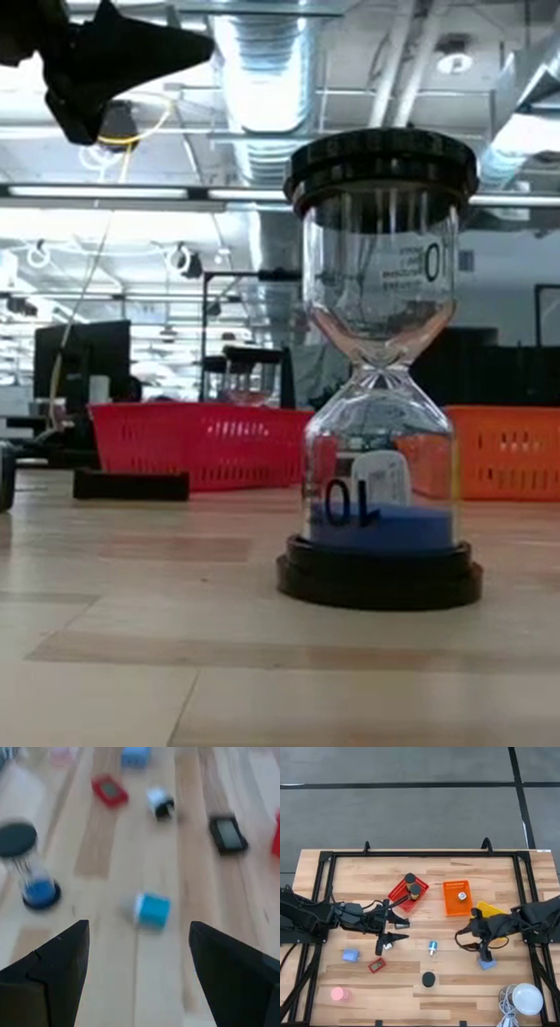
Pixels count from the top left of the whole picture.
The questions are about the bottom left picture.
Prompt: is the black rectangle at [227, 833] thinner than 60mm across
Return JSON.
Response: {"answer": true}

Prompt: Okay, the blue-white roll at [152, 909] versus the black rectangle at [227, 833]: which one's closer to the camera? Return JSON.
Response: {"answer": "blue-white roll"}

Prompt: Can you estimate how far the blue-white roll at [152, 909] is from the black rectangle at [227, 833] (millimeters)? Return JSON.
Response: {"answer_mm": 165}

